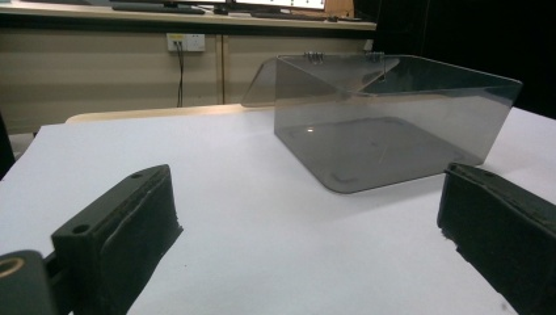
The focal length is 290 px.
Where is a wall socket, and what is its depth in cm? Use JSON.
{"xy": [192, 41], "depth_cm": 131.3}
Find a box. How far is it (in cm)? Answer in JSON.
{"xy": [383, 116], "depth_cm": 23.8}
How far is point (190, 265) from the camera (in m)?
0.18
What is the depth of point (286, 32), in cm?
116.4
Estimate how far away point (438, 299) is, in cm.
17.5
